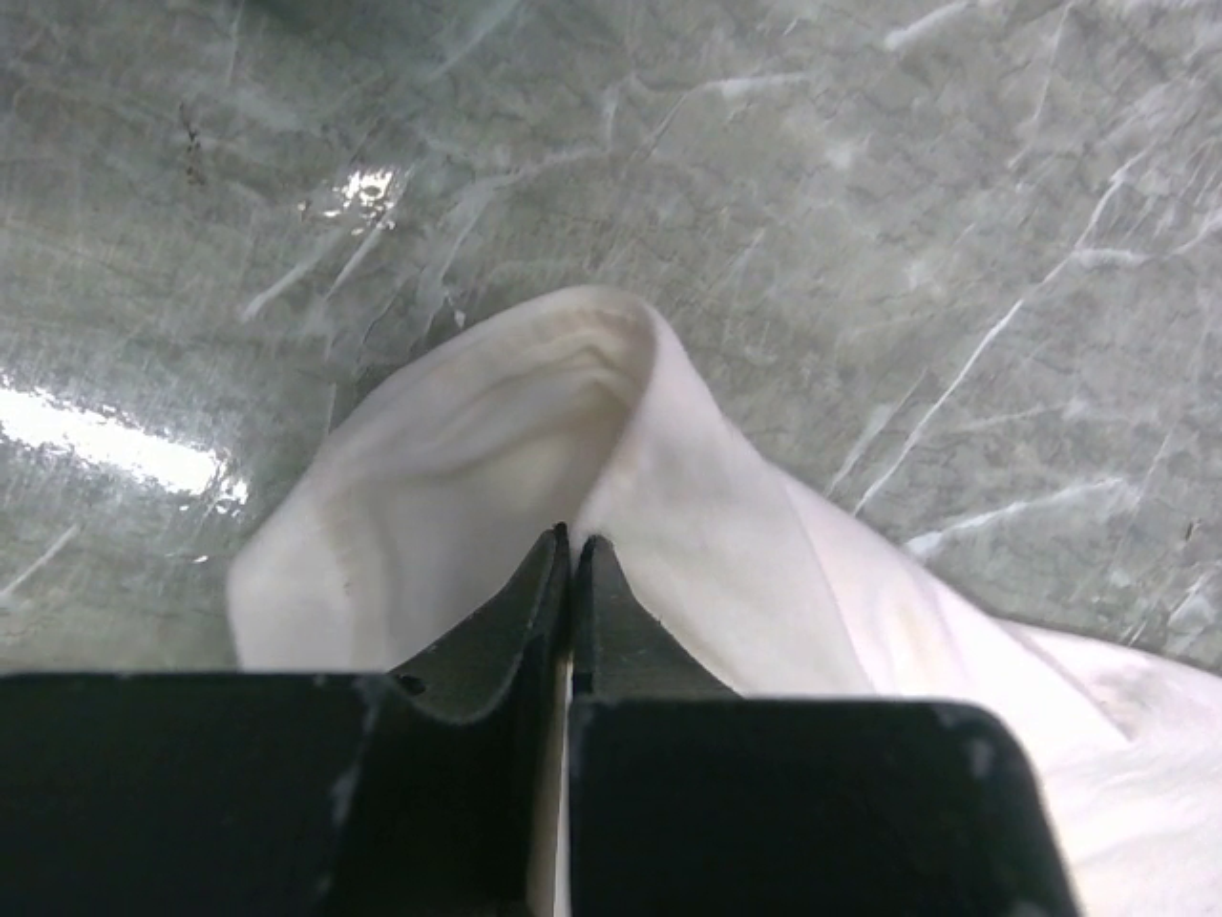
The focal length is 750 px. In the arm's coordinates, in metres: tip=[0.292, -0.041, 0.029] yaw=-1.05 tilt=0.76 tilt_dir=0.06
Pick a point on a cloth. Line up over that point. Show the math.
Cloth: pixel (566, 411)
Spot straight below the gripper: (553, 529)
Error right in the picture ≈ 0.003 m
Error up in the picture ≈ 0.026 m
Picture right, in the arm's axes = (cos(yaw), sin(yaw)) = (cos(-1.05), sin(-1.05)) = (0.498, -0.867)
Picture up, in the arm's axes = (-sin(yaw), cos(yaw)) = (0.867, 0.498)
Move = error right · picture right + error up · picture up = 0.003 · (0.498, -0.867) + 0.026 · (0.867, 0.498) = (0.024, 0.010) m
Goal = tip + move = (0.292, -0.041) + (0.024, 0.010) = (0.316, -0.031) m
Distance to move = √(0.024² + 0.010²) = 0.026 m
Lined up to begin with (within 0.02 m)? 0.026 ≥ 0.02, so no
